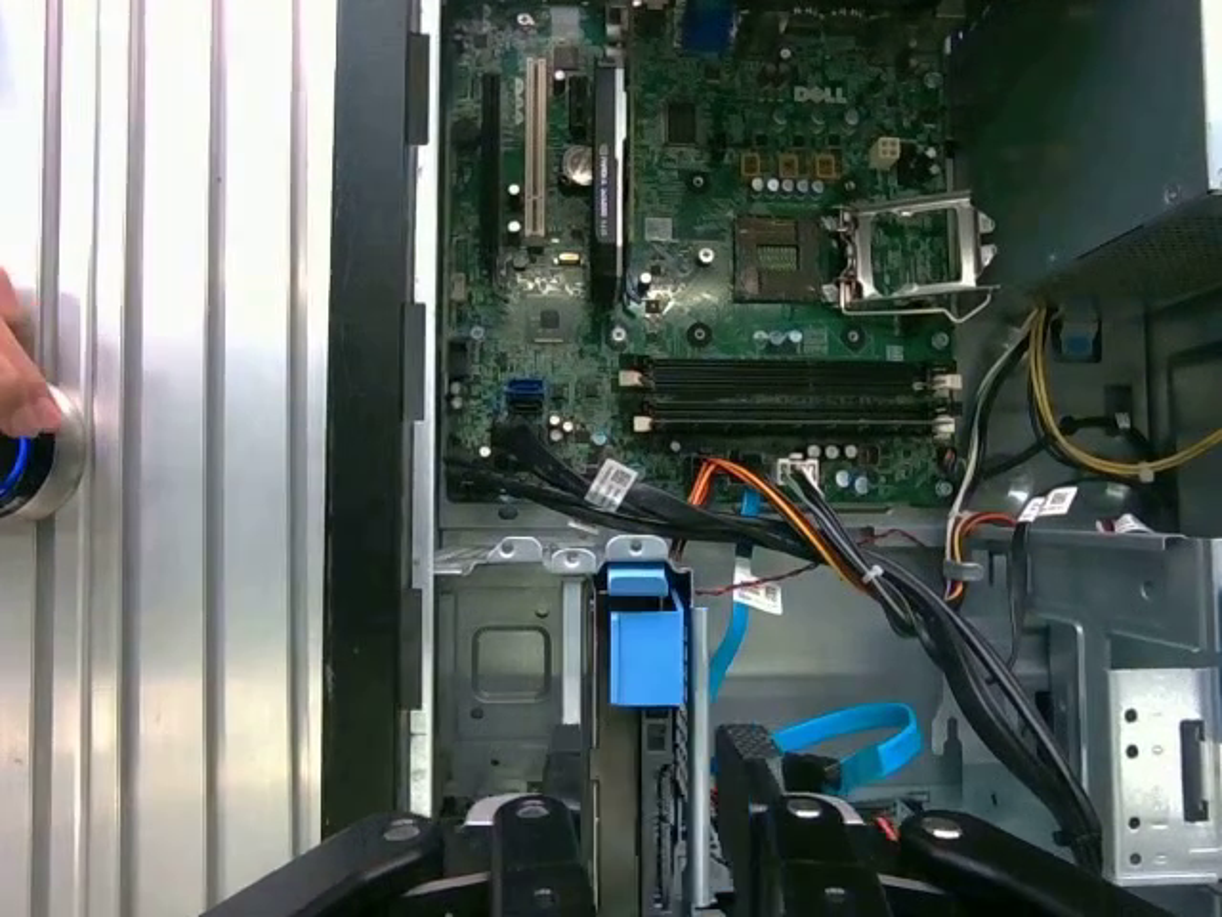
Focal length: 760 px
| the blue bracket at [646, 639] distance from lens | 21.3 cm |
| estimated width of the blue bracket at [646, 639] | 2.1 cm |
